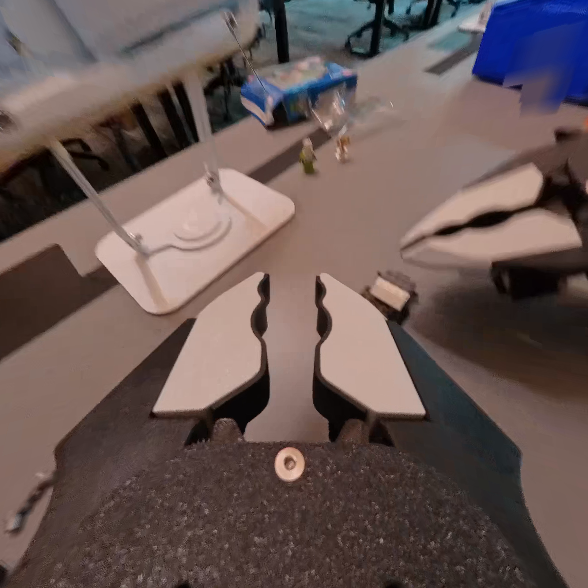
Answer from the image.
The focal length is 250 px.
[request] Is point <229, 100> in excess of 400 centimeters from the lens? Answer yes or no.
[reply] No.
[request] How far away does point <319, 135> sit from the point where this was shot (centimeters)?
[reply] I'd estimate 43.5 centimeters.
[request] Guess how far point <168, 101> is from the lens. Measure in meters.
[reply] Depth: 1.549 meters.
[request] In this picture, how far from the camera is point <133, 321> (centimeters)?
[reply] It's about 25.7 centimeters away.
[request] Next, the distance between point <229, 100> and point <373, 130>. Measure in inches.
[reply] 96.6 inches or so.
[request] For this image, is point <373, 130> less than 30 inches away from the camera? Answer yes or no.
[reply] Yes.
